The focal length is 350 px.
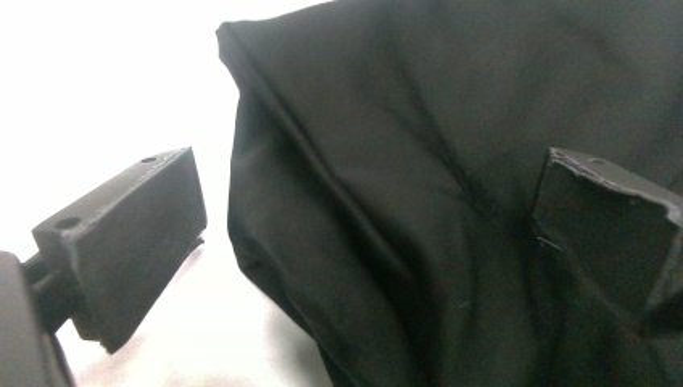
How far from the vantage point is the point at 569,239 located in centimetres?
8.2

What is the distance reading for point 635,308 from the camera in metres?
0.067

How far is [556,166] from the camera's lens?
0.083m

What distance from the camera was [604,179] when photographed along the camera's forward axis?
0.237 feet

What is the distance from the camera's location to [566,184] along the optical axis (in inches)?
3.19

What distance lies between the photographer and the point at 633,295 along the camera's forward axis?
0.067m

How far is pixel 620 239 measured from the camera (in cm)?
6.9

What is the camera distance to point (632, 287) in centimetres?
6.7

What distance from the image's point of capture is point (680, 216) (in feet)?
0.196
